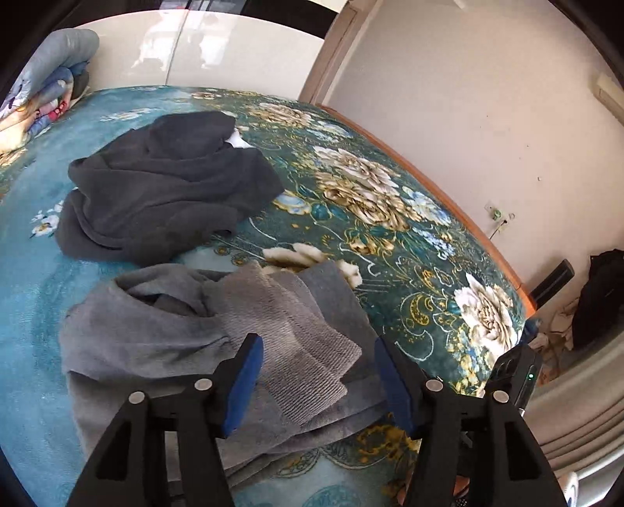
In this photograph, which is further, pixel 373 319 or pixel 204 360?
pixel 373 319

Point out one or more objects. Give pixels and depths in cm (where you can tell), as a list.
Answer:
- teal floral blanket (390, 218): 51.4 cm
- rolled pale blue quilt (57, 52)
- black bag (601, 296)
- dark grey garment (164, 187): 25.8 cm
- light grey garment (218, 335): 17.5 cm

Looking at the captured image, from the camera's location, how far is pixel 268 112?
32.32 inches

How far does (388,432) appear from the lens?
207 mm

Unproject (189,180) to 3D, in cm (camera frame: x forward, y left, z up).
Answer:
(29.3, 18.0, 13.5)

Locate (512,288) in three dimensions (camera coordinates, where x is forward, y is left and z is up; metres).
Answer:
(0.595, -0.654, -0.049)

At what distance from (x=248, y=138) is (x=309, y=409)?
0.636 metres

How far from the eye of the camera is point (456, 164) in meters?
1.622

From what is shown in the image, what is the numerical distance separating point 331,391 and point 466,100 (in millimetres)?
2338

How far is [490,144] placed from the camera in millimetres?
1313

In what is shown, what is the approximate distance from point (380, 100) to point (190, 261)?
2.766 metres

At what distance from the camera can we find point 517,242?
4.343 ft

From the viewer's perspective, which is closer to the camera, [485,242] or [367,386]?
[367,386]

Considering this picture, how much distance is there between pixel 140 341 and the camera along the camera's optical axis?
0.147 metres

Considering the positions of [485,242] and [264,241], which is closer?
[264,241]

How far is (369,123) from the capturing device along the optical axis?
2.286m

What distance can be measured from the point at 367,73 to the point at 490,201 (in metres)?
2.068

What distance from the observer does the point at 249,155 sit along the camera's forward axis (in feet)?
1.202
